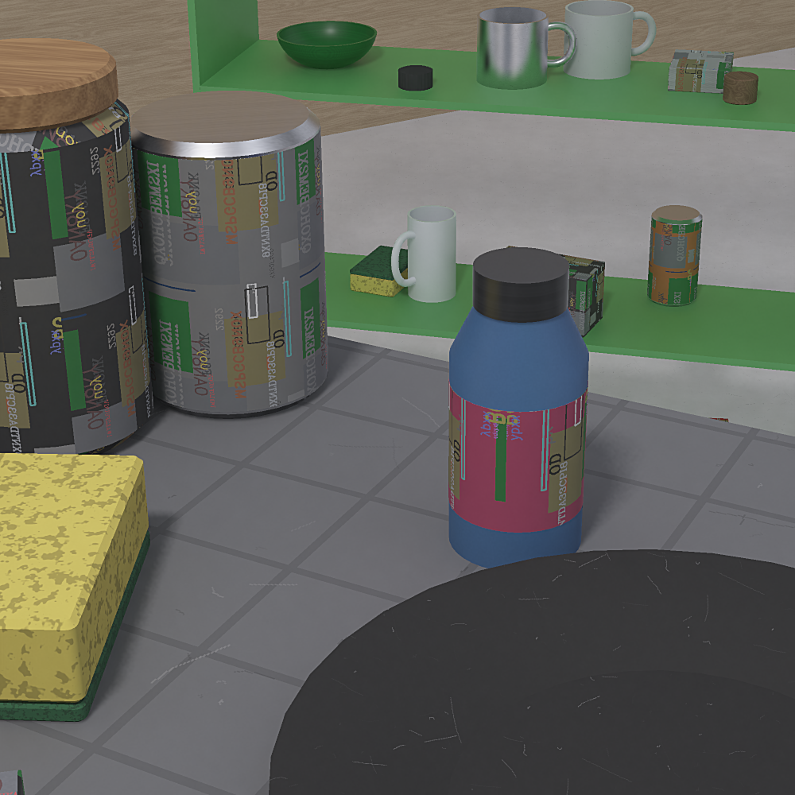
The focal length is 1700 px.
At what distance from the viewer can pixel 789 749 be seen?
0.464 metres

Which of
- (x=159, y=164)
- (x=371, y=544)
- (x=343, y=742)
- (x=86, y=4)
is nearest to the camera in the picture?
(x=343, y=742)

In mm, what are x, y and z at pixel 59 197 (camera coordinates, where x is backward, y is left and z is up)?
(-574, 114, 67)

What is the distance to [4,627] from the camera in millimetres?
470

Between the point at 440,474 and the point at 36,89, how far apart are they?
0.194 meters

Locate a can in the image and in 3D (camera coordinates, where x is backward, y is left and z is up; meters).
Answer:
(231, 251), at (-0.618, 0.060, 0.053)

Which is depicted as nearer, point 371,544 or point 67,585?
point 67,585

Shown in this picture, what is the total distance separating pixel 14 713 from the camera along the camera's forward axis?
483mm

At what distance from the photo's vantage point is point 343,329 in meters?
2.973

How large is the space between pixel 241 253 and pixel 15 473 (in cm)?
12.5

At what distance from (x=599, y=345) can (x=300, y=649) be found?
1.669 metres

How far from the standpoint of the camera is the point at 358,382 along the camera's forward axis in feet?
2.230

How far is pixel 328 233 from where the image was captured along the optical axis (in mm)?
3393

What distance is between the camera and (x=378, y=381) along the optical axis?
681mm

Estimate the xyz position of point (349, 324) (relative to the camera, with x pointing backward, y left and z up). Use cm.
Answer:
(-222.9, 6.3, 9.5)

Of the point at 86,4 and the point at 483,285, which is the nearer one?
the point at 483,285

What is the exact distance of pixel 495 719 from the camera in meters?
0.477

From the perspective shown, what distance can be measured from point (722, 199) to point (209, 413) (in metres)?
3.018
